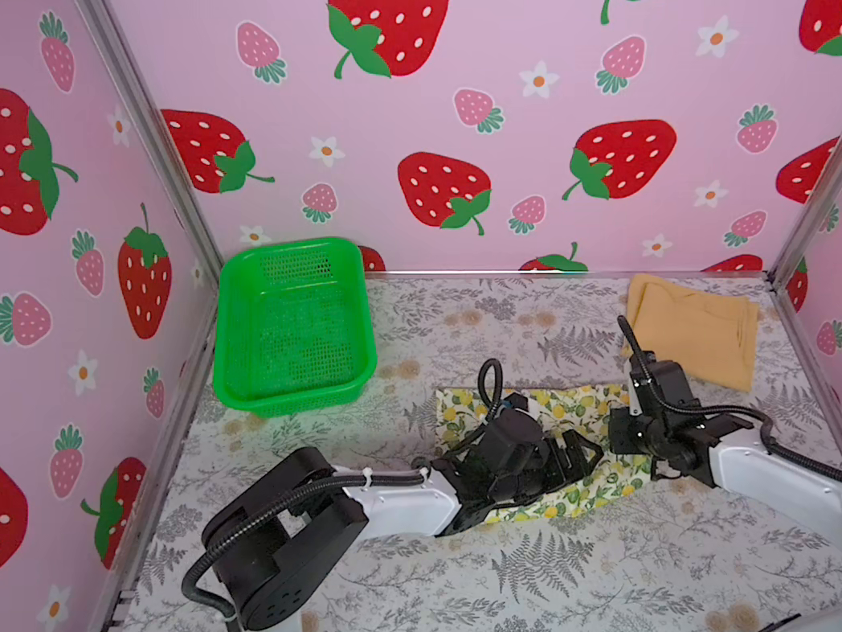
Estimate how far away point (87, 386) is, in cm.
84.6
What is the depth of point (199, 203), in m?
1.129
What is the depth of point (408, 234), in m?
1.185
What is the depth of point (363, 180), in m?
1.108
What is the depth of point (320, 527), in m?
0.479
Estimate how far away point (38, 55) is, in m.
0.760
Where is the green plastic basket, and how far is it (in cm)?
(294, 334), 113.8 cm
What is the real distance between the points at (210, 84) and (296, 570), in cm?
82.0
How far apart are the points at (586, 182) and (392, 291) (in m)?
0.447
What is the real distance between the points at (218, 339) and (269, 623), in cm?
63.7
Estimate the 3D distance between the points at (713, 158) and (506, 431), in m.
0.708
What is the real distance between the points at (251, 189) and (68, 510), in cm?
61.3
